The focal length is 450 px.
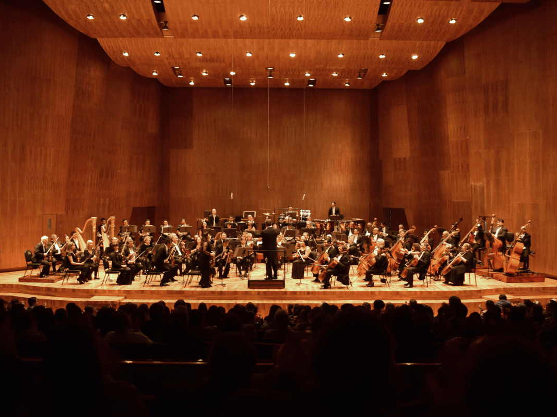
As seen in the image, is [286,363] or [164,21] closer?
[286,363]

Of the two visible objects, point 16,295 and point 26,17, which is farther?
point 26,17

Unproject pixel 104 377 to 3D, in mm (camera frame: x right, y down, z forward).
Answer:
(-553, 538, 1448)

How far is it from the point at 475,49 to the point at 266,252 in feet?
27.6

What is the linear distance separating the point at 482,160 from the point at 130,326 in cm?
1142

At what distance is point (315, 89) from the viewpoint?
750 inches

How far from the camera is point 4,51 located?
11.8 metres

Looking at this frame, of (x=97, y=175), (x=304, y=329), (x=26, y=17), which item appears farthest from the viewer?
(x=97, y=175)

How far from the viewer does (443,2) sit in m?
10.4

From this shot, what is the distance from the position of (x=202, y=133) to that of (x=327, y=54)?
6.95 metres

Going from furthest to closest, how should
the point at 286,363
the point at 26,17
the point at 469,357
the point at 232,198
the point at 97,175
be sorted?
the point at 232,198 > the point at 97,175 > the point at 26,17 > the point at 286,363 > the point at 469,357

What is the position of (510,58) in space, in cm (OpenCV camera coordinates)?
(607, -393, 1161)

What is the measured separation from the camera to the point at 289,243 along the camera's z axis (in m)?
11.7

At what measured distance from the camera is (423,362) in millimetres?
3050

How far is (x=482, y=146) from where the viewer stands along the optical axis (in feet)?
41.3

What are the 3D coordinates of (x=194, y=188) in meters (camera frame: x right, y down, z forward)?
(-3.49, -0.82, 19.00)

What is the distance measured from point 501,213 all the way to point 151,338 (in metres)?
10.8

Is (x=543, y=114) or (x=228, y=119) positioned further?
(x=228, y=119)

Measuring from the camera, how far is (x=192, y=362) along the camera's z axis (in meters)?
2.66

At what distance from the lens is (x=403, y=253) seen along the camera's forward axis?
1093 centimetres

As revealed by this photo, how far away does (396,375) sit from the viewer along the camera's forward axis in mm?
1252

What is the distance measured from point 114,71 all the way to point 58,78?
285cm

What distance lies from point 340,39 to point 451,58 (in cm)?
367
